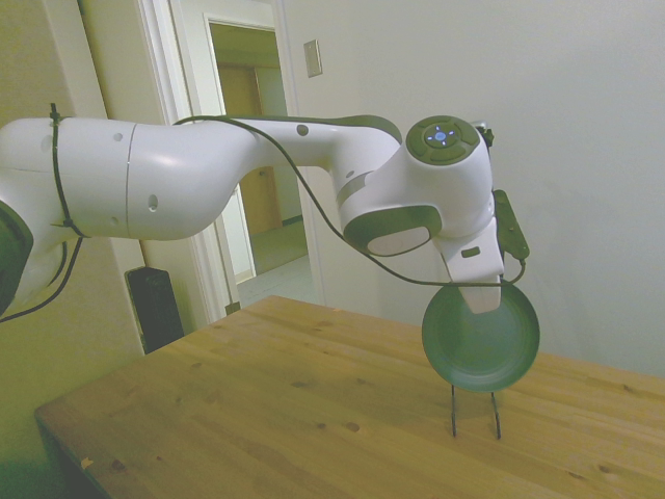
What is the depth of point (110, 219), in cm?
34.6
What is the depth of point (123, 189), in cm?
33.5
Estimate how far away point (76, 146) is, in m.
0.33
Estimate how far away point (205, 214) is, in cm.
37.9
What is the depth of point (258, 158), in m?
0.46
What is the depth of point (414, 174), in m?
0.40
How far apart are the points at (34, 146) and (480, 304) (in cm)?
49.3
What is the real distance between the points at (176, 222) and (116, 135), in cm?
8.6
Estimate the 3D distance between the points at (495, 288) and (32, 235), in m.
0.47
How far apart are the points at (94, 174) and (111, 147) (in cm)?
2.7
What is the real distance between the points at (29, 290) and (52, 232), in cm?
5.5
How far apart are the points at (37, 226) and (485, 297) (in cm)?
47.4
